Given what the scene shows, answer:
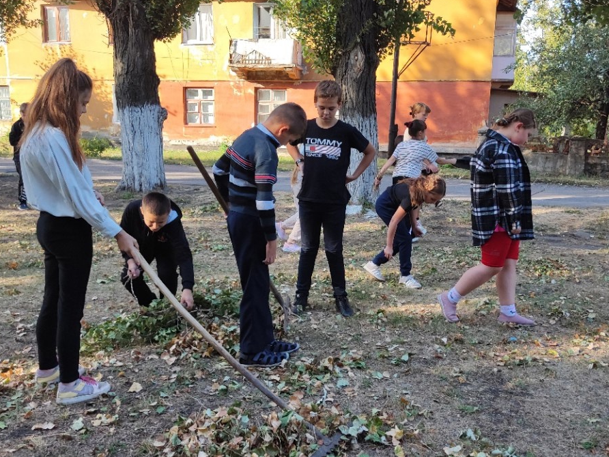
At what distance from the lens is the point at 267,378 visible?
381 cm

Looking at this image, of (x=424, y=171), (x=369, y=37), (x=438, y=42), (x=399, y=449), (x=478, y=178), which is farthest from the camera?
(x=438, y=42)

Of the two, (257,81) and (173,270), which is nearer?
(173,270)

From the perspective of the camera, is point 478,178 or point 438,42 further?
point 438,42

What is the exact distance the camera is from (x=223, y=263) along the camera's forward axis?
699 cm

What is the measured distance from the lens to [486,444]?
3043 millimetres

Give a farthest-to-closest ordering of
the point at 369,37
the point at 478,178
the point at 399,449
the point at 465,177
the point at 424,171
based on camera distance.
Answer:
the point at 465,177 → the point at 369,37 → the point at 424,171 → the point at 478,178 → the point at 399,449

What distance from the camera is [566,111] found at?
19281 millimetres

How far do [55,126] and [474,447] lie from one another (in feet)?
9.17

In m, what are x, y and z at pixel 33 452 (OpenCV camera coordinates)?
(-1.39, 1.16, 3.01)

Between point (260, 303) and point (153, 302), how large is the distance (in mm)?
1092

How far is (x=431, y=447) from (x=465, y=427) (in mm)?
315

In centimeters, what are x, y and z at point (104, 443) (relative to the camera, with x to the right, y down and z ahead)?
(-107, 115, 309)

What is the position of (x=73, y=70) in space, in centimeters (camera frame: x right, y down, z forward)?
(-123, -84, 310)

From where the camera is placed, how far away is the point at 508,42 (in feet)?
74.5

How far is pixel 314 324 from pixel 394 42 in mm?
6103

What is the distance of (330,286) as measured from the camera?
5.93m

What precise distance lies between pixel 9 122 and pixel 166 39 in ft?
66.3

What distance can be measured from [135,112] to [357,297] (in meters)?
7.59

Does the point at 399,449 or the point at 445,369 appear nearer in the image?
the point at 399,449

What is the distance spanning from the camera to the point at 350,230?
881 centimetres

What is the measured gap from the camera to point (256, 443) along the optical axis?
9.59 feet

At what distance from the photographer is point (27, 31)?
1054 inches
